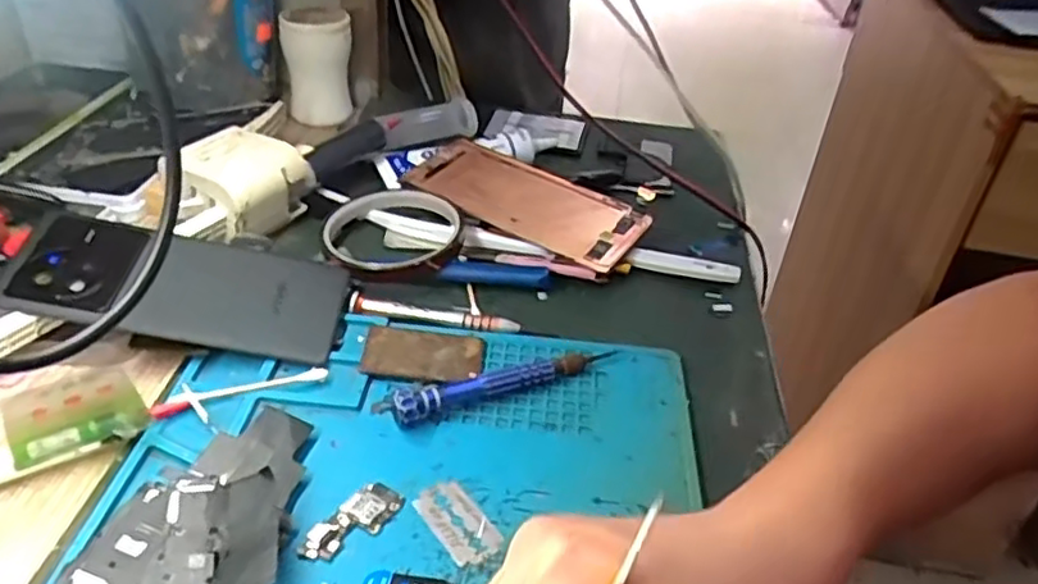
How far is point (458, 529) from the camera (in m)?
0.316
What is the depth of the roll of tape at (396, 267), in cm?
47.4
